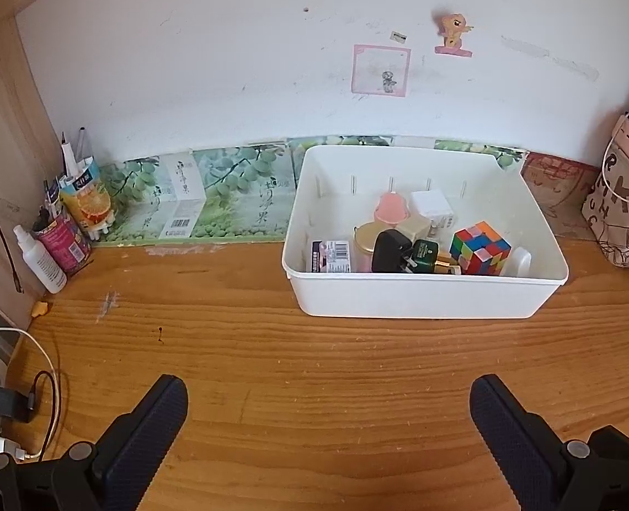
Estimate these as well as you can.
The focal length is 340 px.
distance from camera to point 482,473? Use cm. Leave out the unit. 24.6
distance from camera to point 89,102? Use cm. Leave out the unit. 42.1
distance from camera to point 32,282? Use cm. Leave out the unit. 41.2
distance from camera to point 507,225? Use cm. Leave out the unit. 45.0
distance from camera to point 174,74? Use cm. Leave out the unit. 40.1
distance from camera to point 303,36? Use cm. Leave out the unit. 36.3
